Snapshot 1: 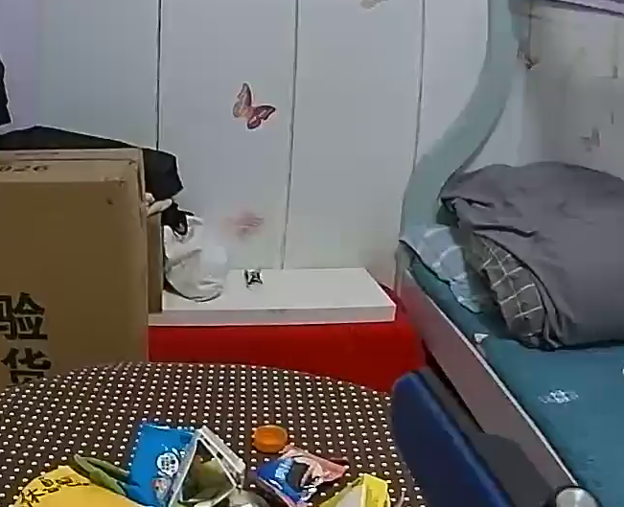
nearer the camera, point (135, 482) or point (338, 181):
Point (135, 482).
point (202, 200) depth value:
5.8 feet.
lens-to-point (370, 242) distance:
6.3 feet.
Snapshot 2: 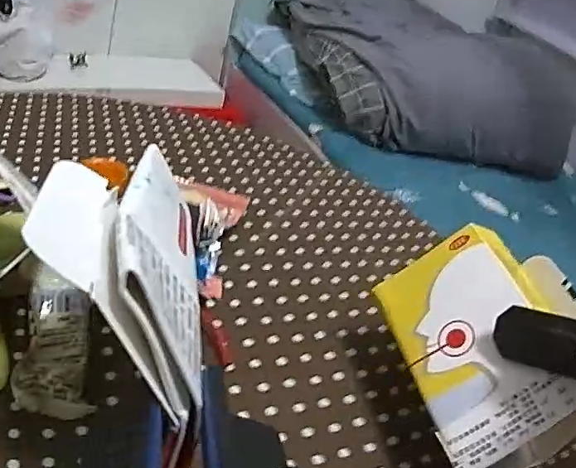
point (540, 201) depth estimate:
4.4 feet.
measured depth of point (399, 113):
3.8 feet.
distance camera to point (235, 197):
0.9 feet.
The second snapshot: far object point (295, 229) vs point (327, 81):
Point (327, 81).
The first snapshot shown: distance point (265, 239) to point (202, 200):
0.8 feet.
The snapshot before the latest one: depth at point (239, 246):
6.0 feet.
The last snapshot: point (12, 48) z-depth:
3.6 feet.
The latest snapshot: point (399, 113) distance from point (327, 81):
0.7 feet.
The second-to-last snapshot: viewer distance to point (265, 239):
6.0 feet.
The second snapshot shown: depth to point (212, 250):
0.8 feet.
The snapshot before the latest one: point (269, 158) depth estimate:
5.8 feet.
